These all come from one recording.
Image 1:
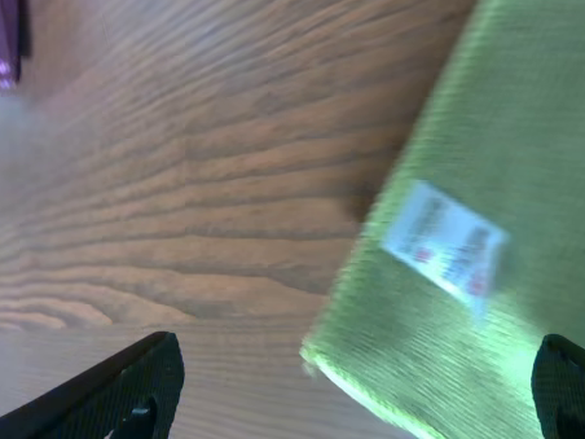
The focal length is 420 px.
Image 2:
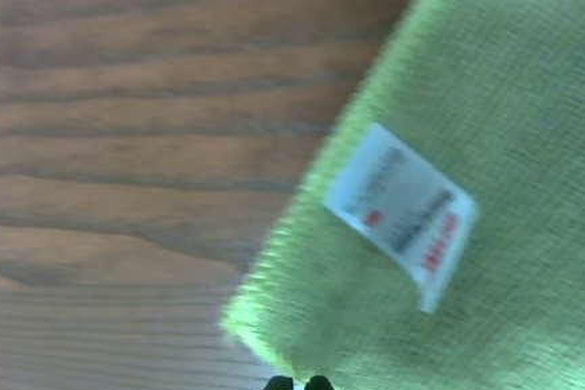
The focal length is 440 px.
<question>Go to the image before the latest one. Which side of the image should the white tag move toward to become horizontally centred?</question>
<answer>Left</answer>
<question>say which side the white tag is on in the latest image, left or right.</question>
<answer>Right</answer>
